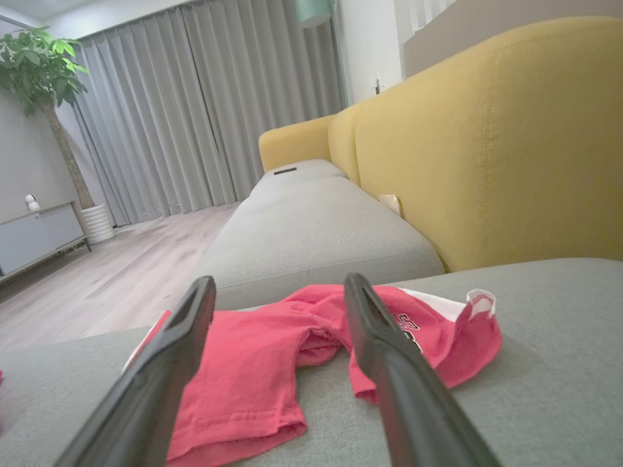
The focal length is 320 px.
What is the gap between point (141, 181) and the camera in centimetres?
372.2

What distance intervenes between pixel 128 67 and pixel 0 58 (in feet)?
3.749

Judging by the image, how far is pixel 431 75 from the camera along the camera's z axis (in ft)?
2.439

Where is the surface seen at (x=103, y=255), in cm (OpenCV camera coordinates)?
(-178.1, 18.1, 255.1)

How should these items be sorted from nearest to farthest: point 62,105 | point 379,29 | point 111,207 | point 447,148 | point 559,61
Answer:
point 559,61 → point 447,148 → point 379,29 → point 62,105 → point 111,207

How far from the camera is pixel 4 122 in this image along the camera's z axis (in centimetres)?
248.2

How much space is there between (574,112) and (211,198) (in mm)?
3693

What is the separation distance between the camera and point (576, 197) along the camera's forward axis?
0.549 metres

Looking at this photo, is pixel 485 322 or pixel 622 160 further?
pixel 622 160

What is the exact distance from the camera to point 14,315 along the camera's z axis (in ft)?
5.223

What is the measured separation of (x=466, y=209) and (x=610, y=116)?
23.1cm

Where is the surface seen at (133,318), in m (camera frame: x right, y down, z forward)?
(-0.778, 0.369, 1.297)

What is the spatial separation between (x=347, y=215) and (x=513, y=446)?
2.239 ft

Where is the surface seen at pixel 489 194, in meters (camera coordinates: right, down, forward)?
(0.288, -0.061, 0.559)

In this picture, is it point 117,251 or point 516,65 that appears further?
point 117,251

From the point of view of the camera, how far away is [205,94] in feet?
11.563

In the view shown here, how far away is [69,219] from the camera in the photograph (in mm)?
2574

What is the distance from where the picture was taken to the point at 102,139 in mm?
3556

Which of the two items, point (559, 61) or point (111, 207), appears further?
point (111, 207)

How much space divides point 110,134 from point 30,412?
4077mm

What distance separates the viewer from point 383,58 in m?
1.996

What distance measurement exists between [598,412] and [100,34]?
451.2 centimetres

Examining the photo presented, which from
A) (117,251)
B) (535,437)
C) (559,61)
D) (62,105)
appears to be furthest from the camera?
(62,105)
